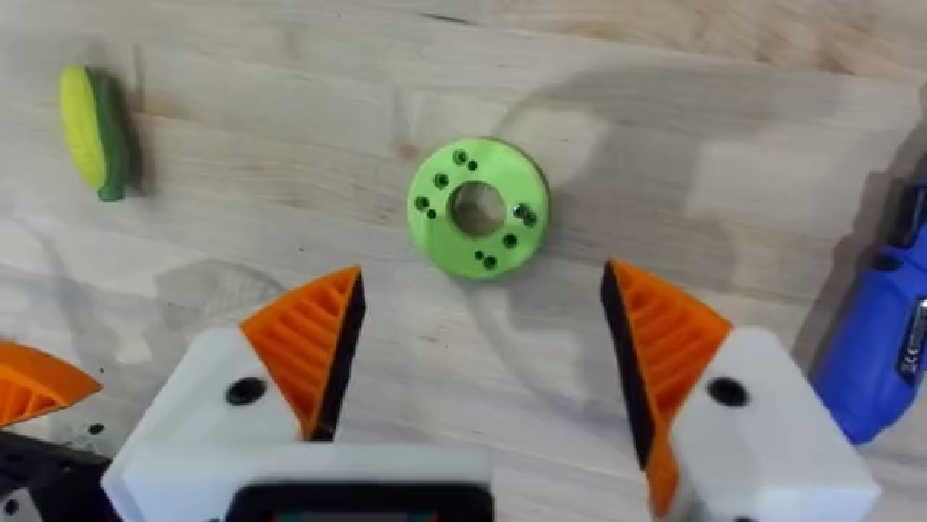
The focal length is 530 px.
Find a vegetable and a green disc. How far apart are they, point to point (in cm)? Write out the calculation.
Vegetable: at (94, 131), depth ≈ 35.2 cm
Green disc: at (475, 208), depth ≈ 35.0 cm
Offset across the image ≈ 25.9 cm
Depth offset = 35.2 − 35.0 = 0.2 cm
Straight-line distance = √(offset across the image² + depth offset²) = √(25.9² + 0.2²) = 25.9 cm
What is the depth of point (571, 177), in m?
0.34
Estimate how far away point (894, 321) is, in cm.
28.5
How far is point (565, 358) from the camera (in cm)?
36.2
